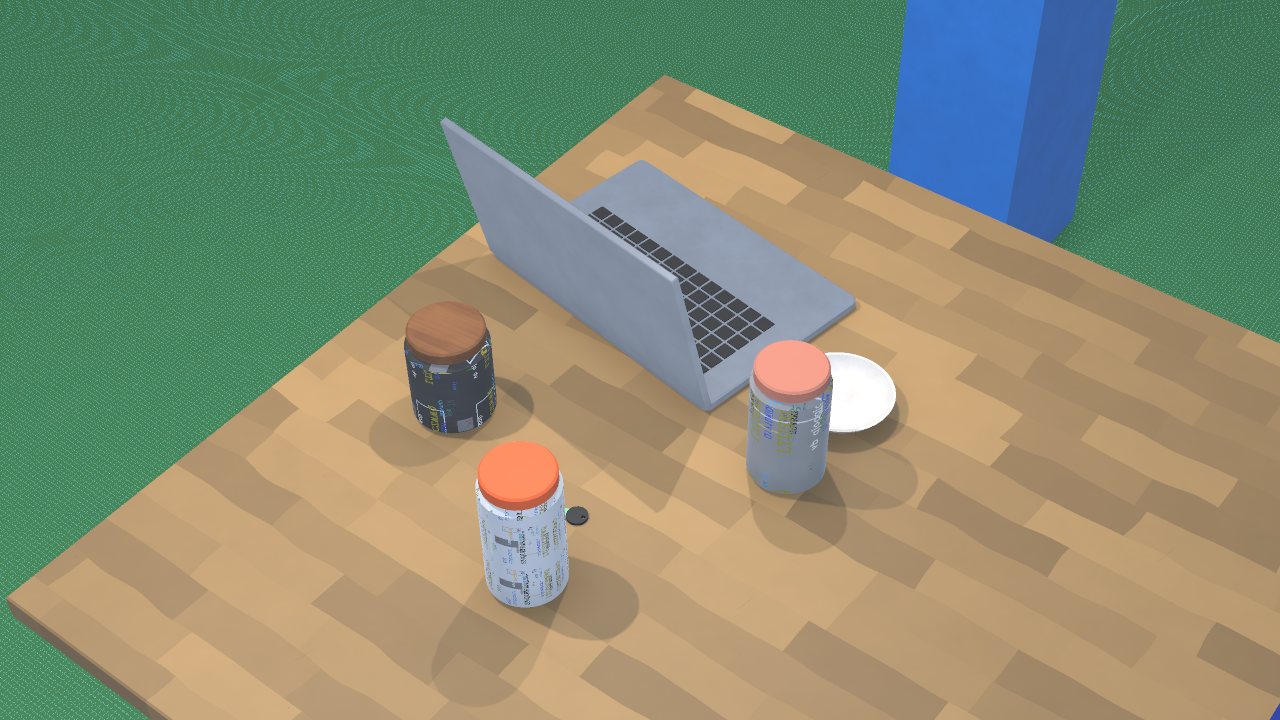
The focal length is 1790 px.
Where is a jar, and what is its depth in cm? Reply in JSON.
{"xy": [522, 523], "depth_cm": 151.7}
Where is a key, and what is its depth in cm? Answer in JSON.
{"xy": [576, 515], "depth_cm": 167.7}
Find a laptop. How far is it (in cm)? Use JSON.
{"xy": [634, 291], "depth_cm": 169.0}
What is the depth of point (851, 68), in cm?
363.0
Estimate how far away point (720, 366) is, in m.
1.802
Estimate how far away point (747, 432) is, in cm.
168.4
